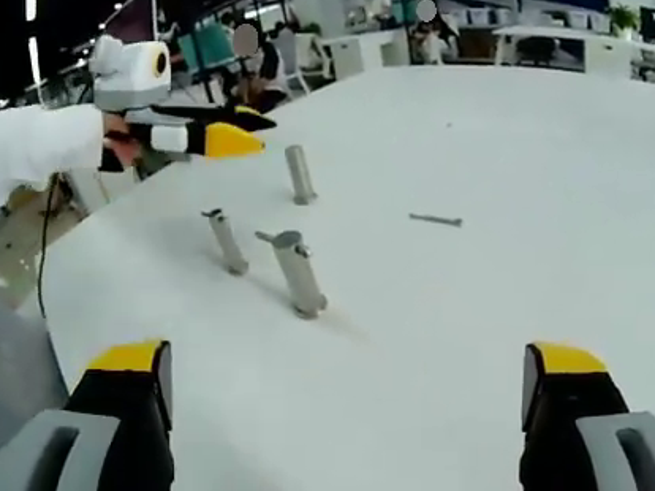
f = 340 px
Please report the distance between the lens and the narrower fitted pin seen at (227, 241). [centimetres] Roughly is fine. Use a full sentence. The narrower fitted pin seen at (227, 241) is at a depth of 28 cm.
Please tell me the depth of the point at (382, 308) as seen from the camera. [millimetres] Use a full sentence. The distance between the lens and the point at (382, 308) is 233 mm.
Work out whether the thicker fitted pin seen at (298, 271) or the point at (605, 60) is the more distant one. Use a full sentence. Seen from the camera, of the thicker fitted pin seen at (298, 271) and the point at (605, 60) the further one is the point at (605, 60).
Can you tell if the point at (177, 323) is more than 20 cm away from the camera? yes
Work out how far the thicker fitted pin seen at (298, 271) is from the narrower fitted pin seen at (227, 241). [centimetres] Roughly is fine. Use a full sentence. The segment joining the thicker fitted pin seen at (298, 271) and the narrower fitted pin seen at (227, 241) has a length of 9 cm.
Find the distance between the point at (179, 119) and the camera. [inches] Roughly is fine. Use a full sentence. Measured from the camera, the point at (179, 119) is 10 in away.
